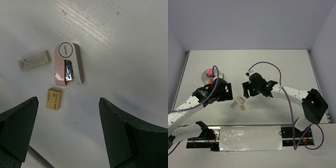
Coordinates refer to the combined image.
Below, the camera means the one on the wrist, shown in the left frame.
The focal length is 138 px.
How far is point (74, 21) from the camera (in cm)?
20.1
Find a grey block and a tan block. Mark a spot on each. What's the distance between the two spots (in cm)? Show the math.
Grey block: at (34, 60), depth: about 22.1 cm
Tan block: at (54, 98), depth: about 22.5 cm
Gap across the image: about 7.0 cm
Depth gap = 22.5 - 22.1 = 0.4 cm
Distance = sqrt(gap across the image^2 + depth gap^2) = sqrt(7.0^2 + 0.4^2) = 7.0 cm
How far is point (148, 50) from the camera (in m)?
0.18
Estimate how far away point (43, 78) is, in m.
0.23
